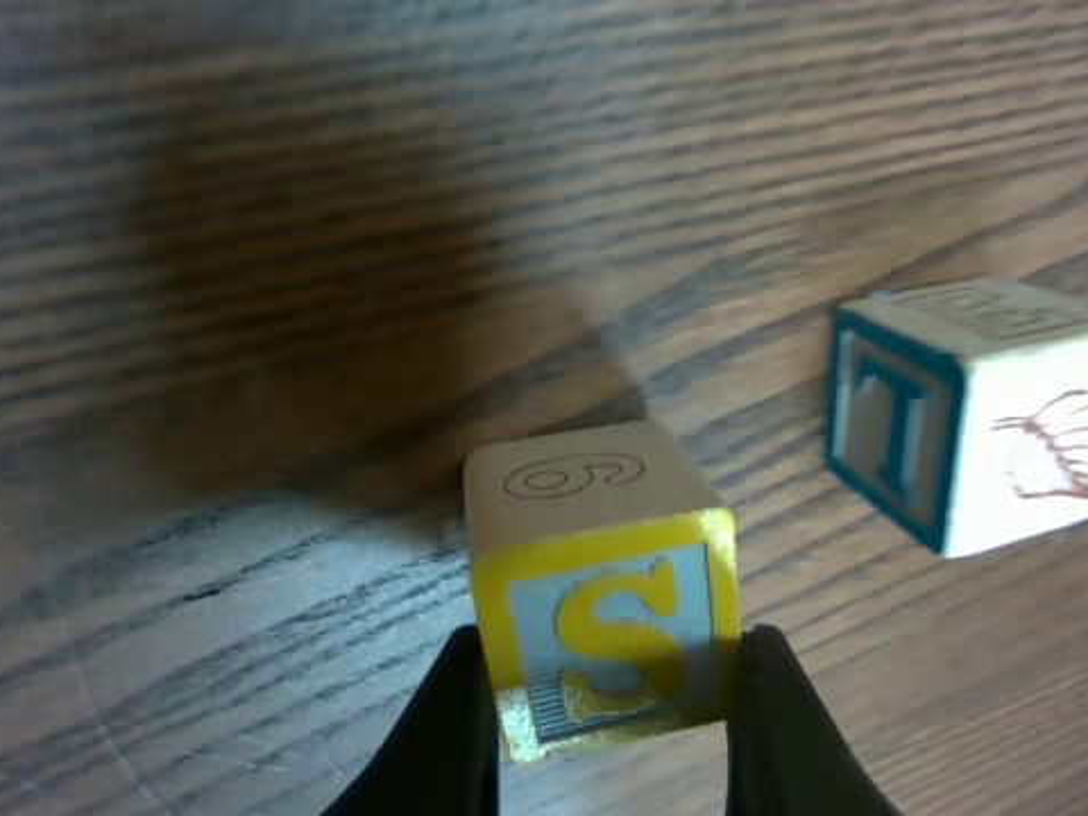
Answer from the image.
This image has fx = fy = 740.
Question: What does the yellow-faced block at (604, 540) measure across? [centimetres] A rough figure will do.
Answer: 3 centimetres

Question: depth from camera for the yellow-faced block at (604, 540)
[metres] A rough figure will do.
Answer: 0.08 metres

